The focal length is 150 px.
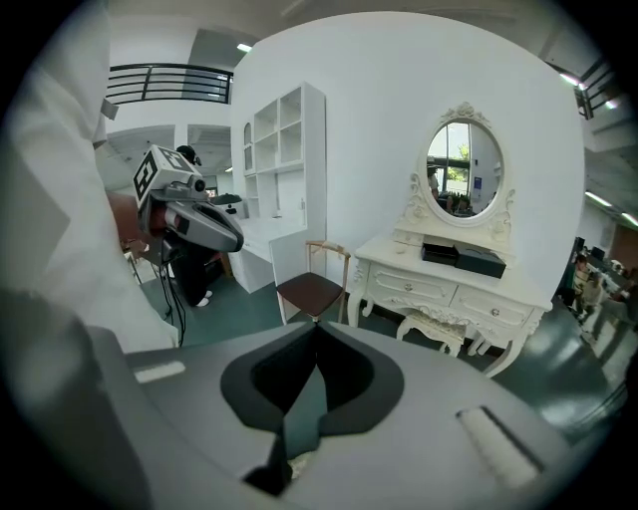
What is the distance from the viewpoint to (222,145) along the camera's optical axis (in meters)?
2.849

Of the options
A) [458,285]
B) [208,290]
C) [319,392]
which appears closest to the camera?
[458,285]

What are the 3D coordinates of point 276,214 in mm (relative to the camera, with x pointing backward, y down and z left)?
(-1750, -454, 507)

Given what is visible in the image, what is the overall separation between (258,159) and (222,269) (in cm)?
151.8

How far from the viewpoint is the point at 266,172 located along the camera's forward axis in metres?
1.397

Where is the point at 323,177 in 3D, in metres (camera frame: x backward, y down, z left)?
(-1.196, -0.630, -0.040)

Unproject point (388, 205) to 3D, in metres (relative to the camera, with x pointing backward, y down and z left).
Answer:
(-0.977, -0.327, -0.487)

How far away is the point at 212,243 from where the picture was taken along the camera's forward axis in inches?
6.32

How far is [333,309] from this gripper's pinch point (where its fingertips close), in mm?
1406

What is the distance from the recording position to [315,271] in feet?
4.669

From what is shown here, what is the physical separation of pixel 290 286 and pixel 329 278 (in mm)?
608

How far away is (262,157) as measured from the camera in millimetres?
1382

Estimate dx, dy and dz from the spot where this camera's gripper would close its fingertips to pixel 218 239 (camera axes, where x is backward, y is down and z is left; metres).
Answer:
(-0.053, -0.068, 0.112)

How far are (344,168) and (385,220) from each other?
0.520 metres

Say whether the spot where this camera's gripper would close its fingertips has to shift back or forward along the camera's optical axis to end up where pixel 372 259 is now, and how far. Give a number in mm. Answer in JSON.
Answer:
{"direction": "forward", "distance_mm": 585}

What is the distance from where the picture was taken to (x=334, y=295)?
978 mm

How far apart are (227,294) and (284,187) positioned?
4.526ft

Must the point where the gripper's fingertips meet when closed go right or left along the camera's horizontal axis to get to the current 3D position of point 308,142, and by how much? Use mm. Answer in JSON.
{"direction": "left", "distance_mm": 68}

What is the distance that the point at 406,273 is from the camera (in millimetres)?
606

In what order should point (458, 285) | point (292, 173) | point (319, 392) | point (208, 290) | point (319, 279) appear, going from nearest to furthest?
point (458, 285)
point (319, 392)
point (319, 279)
point (292, 173)
point (208, 290)

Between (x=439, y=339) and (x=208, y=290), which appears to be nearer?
(x=439, y=339)

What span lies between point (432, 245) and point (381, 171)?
60.0cm

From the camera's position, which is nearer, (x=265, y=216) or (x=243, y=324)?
(x=243, y=324)

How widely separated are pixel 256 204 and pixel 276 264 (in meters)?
1.027

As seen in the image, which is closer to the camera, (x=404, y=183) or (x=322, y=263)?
(x=404, y=183)

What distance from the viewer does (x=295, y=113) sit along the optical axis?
1.003 m

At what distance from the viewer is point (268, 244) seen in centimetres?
95.2
